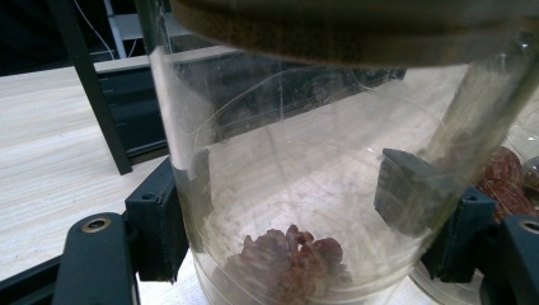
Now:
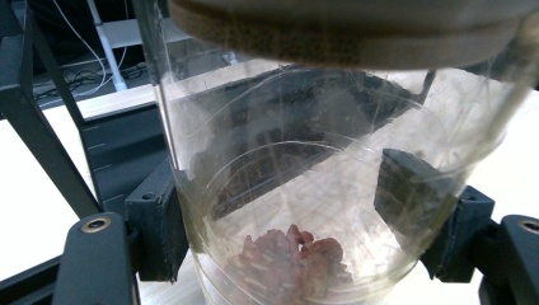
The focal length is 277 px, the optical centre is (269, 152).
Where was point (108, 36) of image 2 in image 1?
[120, 28]
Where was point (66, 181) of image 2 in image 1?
[86, 74]
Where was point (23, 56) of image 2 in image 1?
out of view
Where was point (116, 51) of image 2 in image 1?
[126, 43]
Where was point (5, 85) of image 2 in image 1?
out of view
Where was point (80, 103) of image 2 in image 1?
[93, 65]
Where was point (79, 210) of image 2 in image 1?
[93, 104]
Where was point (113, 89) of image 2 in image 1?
hidden
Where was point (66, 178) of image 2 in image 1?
[86, 72]
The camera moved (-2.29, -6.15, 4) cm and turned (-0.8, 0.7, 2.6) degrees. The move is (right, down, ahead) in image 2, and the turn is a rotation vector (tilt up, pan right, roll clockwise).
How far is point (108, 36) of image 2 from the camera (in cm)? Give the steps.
In image 1: (120, 28)
Lens distortion: small
With the camera's turn undone = (120, 28) rotated by (0.8, -0.7, -2.6) degrees = (109, 30)
Shift in y = 30 − 36 = -6 px, too small to triangulate
Depth by eye ≈ 171.1 cm
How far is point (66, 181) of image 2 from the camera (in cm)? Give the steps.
In image 1: (86, 74)
Lens distortion: small
With the camera's turn undone = (86, 74) rotated by (0.8, -0.7, -2.6) degrees = (77, 78)
Shift in y = 78 − 181 = -103 px
Pixels from centre = 78 − 152 = -74 px
Depth = (focal length × move down − pixels from centre × move ahead) ÷ shift = (277 × (-6.15) − (-74) × 4) ÷ (-103) = (-1703.55 − (-296)) ÷ (-103) = -1407.55 ÷ (-103) = 13.7 cm
